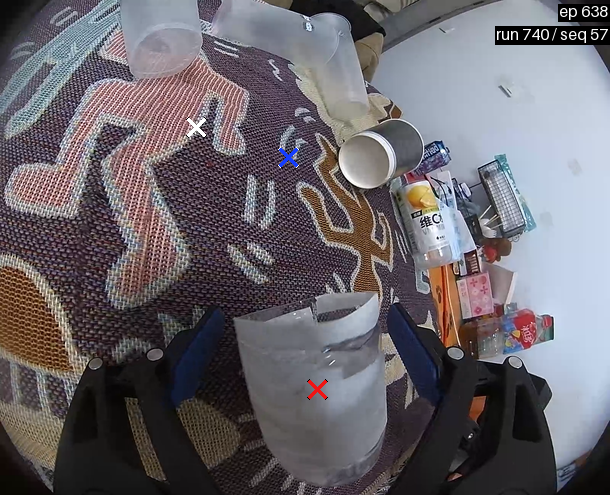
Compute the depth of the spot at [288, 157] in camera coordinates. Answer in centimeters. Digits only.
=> 19.7
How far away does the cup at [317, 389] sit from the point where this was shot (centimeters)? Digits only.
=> 8.1
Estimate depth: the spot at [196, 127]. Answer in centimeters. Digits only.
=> 13.6
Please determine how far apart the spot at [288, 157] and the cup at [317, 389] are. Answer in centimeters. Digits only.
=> 17.9
